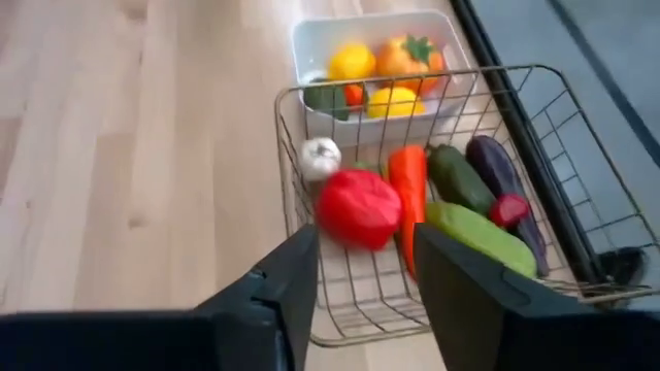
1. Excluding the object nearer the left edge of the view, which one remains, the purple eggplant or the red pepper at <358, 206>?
the purple eggplant
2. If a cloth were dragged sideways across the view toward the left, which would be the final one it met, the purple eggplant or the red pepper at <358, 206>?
the red pepper
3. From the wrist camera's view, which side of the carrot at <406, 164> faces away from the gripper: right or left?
right
